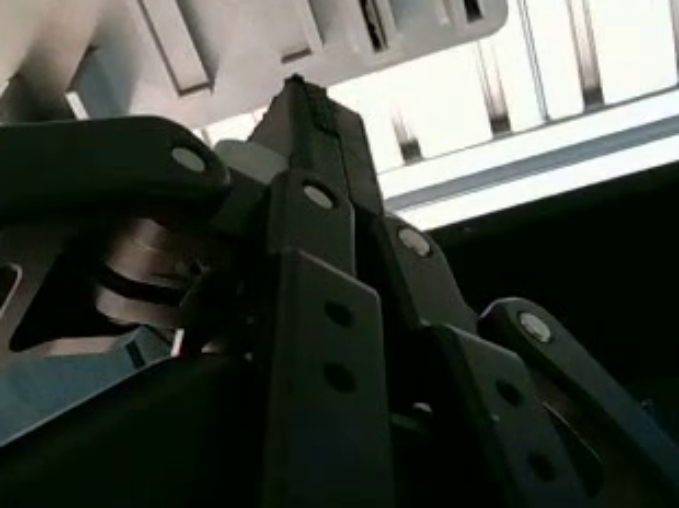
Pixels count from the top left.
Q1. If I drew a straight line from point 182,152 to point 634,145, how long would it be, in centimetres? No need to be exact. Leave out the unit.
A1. 31

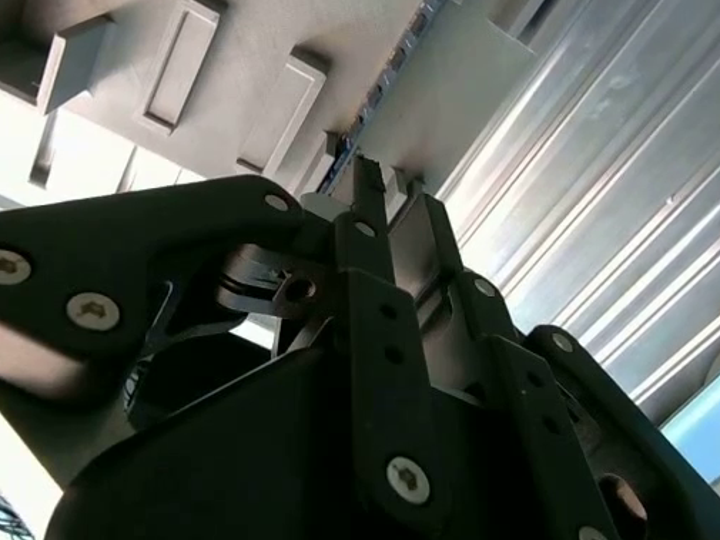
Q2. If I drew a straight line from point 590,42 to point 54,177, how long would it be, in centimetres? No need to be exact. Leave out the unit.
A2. 26

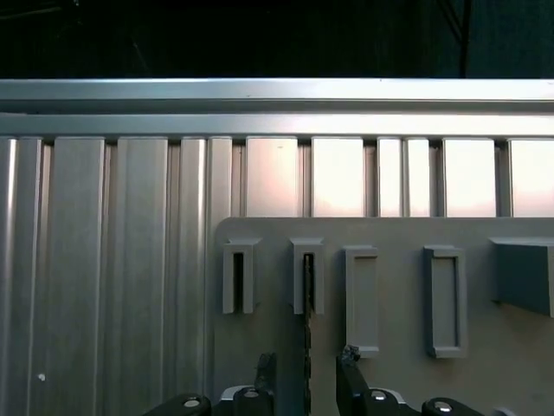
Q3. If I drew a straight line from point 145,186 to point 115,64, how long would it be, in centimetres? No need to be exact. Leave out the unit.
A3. 100

